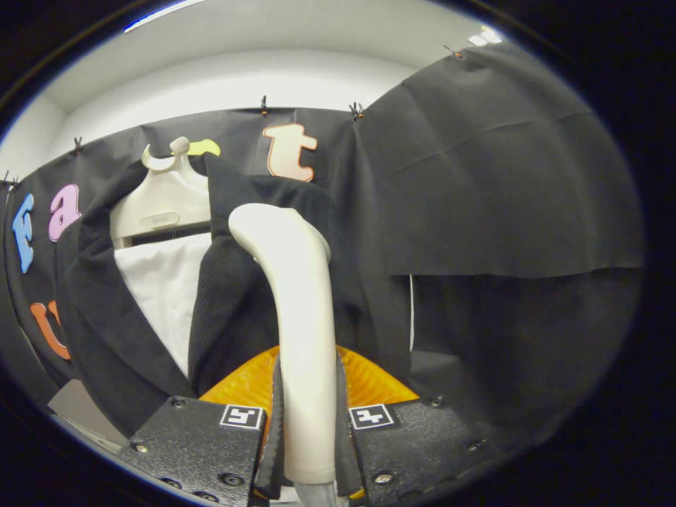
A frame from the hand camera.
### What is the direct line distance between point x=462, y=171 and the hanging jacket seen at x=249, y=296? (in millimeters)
546 millimetres

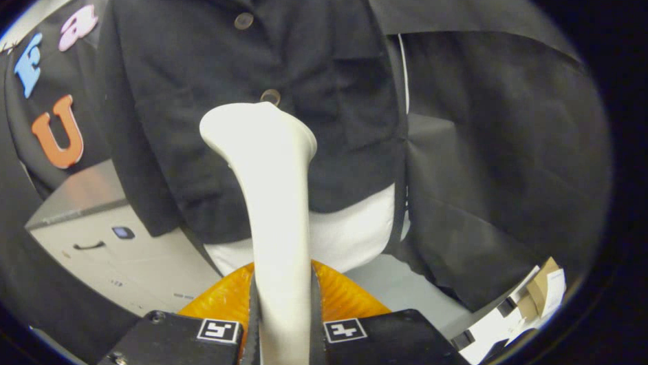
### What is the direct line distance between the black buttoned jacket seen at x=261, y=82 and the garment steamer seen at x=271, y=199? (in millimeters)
185 millimetres

